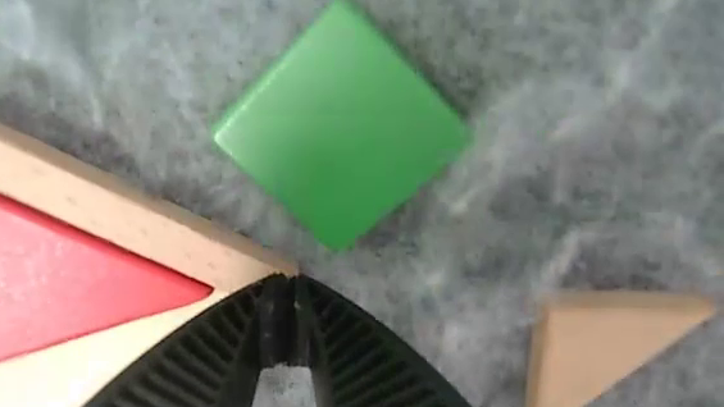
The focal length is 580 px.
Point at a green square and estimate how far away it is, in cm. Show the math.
Location: (344, 140)
Opposite edges: (275, 63), (410, 198)
Apparent size = sqrt((410 - 275)**2 + (198 - 63)**2) = 191 px
True size ~ 3.5 cm
Distance from the camera = focal length * true size / apparent size = 580 * 3.5 / 191 = 10.6 cm
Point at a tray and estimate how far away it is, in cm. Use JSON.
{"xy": [69, 191], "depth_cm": 11.3}
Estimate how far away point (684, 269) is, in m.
0.124
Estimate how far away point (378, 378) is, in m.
0.096
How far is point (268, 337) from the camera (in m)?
0.114
